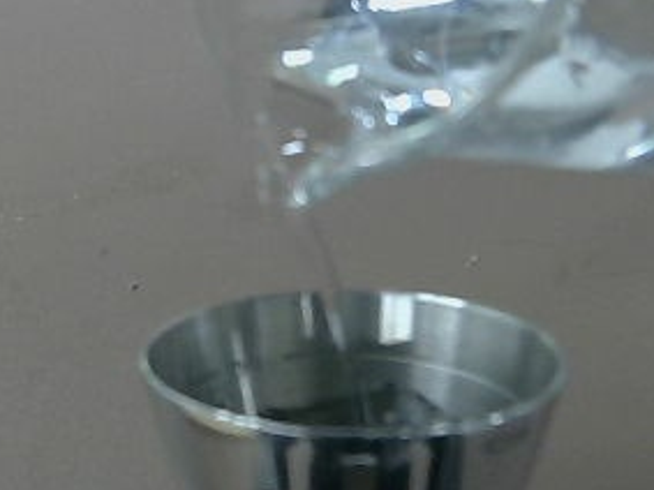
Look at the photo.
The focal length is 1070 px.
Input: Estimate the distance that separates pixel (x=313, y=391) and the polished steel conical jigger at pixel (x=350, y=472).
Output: Looks like 3.0 cm.
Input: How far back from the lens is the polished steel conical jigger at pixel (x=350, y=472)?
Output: About 10.3 cm from the camera.
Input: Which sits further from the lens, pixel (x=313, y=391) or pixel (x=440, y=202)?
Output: Pixel (x=440, y=202) lies farther out.
